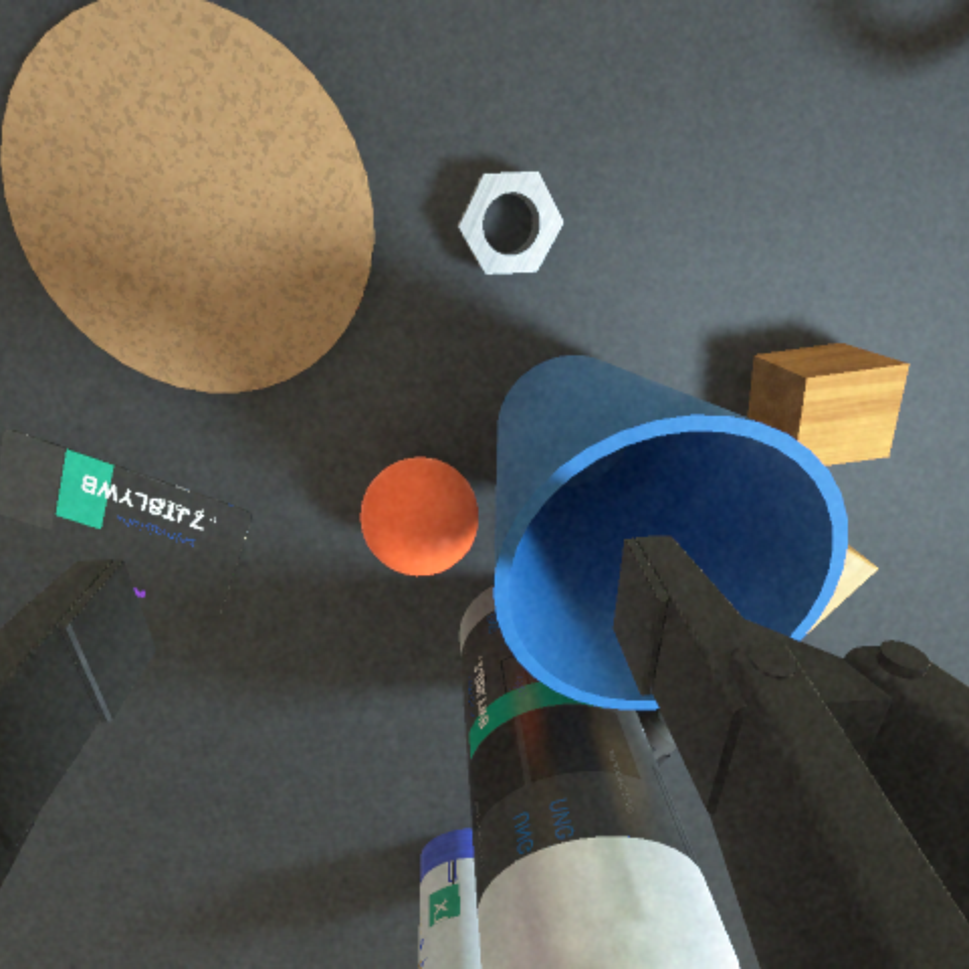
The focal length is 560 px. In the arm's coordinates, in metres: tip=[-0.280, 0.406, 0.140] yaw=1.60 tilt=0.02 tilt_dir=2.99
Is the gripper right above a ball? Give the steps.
Ball: at (418, 515)
Spot straight below the gripper: (406, 403)
Offset right in the image ≈ 0.003 m
Offset up in the image ≈ -0.023 m
Image right, in the arm's axes = (cos(yaw), sin(yaw)) = (cos(1.60), sin(1.60)) = (-0.029, 1.000)
Image up, in the arm's axes = (-sin(yaw), cos(yaw)) = (-1.000, -0.029)
Move = offset right * image right + offset up * image up = 0.003 * (-0.029, 1.000) + (-0.023) * (-1.000, -0.029) = (0.023, 0.004) m
Goal = tip + move = (-0.280, 0.406) + (0.023, 0.004) = (-0.257, 0.410) m
Distance to move = sqrt(0.023^2 + 0.004^2) = 0.023 m
Lined up (within 0.02 m)? 0.023 >= 0.02, so no
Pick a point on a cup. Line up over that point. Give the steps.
Cup: at (647, 489)
Spot straight below the gripper: (406, 403)
Offset right in the image ≈ 0.077 m
Offset up in the image ≈ -0.023 m
Image right, in the arm's axes = (cos(yaw), sin(yaw)) = (cos(1.60), sin(1.60)) = (-0.029, 1.000)
Image up, in the arm's axes = (-sin(yaw), cos(yaw)) = (-1.000, -0.029)
Move = offset right * image right + offset up * image up = 0.077 * (-0.029, 1.000) + (-0.023) * (-1.000, -0.029) = (0.021, 0.078) m
Goal = tip + move = (-0.280, 0.406) + (0.021, 0.078) = (-0.259, 0.484) m
Distance to move = sqrt(0.021^2 + 0.078^2) = 0.081 m
Lined up before moving (within 0.02 m)? 0.081 >= 0.02, so no
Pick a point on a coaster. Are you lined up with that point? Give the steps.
Coaster: at (186, 192)
Spot straight below the gripper: (406, 403)
Offset right in the image ≈ -0.058 m
Offset up in the image ≈ 0.067 m
Image right, in the arm's axes = (cos(yaw), sin(yaw)) = (cos(1.60), sin(1.60)) = (-0.029, 1.000)
Image up, in the arm's axes = (-sin(yaw), cos(yaw)) = (-1.000, -0.029)
Move = offset right * image right + offset up * image up = -0.058 * (-0.029, 1.000) + 0.067 * (-1.000, -0.029) = (-0.065, -0.060) m
Goal = tip + move = (-0.280, 0.406) + (-0.065, -0.060) = (-0.345, 0.346) m
Distance to move = sqrt((-0.065)^2 + (-0.060)^2) = 0.088 m
Lined up (within 0.02 m)? 0.088 >= 0.02, so no
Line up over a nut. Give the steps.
Nut: at (540, 229)
Spot straight below the gripper: (406, 403)
Offset right in the image ≈ 0.042 m
Offset up in the image ≈ 0.054 m
Image right, in the arm's axes = (cos(yaw), sin(yaw)) = (cos(1.60), sin(1.60)) = (-0.029, 1.000)
Image up, in the arm's axes = (-sin(yaw), cos(yaw)) = (-1.000, -0.029)
Move = offset right * image right + offset up * image up = 0.042 * (-0.029, 1.000) + 0.054 * (-1.000, -0.029) = (-0.055, 0.040) m
Goal = tip + move = (-0.280, 0.406) + (-0.055, 0.040) = (-0.335, 0.446) m
Distance to move = sqrt((-0.055)^2 + 0.040^2) = 0.068 m
Lined up before moving (within 0.02 m)? 0.068 >= 0.02, so no
